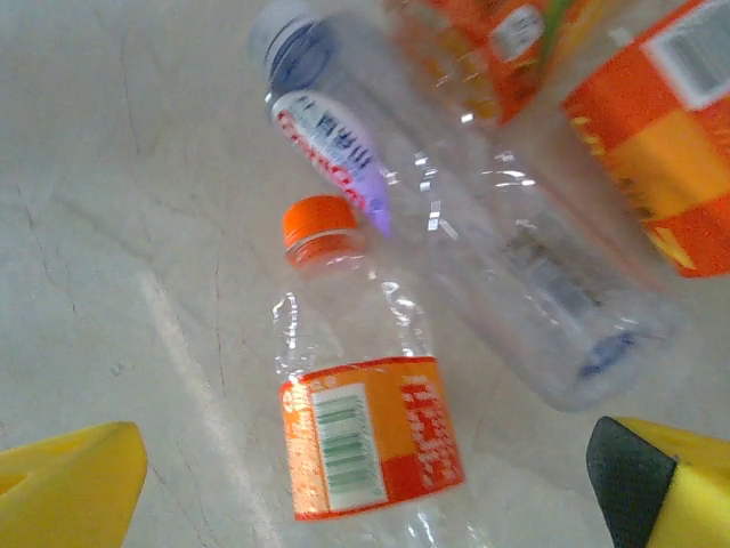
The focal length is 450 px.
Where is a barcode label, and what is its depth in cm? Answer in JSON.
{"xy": [348, 451], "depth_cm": 12.7}
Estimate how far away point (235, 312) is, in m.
0.204
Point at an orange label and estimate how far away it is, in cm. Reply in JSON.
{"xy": [371, 442], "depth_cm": 12.8}
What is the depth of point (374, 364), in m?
0.138
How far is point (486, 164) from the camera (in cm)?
14.4
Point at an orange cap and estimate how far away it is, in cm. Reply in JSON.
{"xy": [315, 216], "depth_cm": 17.2}
